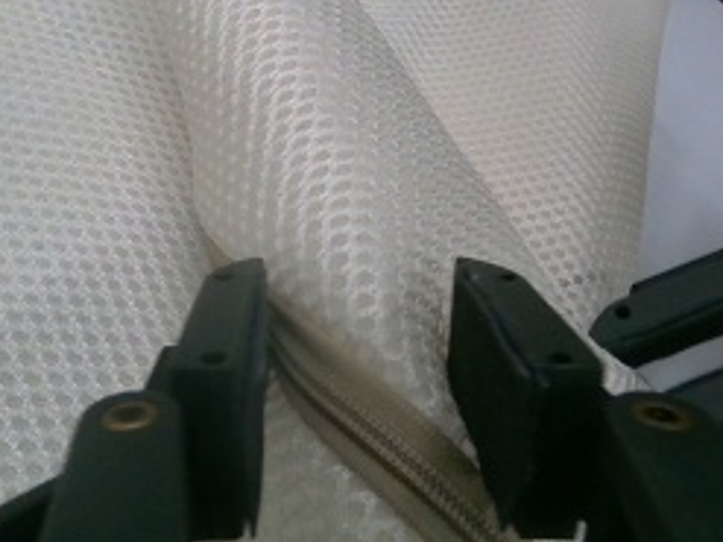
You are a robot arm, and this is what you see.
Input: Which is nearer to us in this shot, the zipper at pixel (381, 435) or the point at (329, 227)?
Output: the zipper at pixel (381, 435)
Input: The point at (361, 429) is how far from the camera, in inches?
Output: about 3.9 in
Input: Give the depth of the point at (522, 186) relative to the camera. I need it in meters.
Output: about 0.193 m
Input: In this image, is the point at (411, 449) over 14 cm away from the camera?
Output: nope
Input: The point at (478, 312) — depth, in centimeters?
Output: about 9.3 cm
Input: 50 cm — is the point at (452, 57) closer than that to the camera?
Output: yep
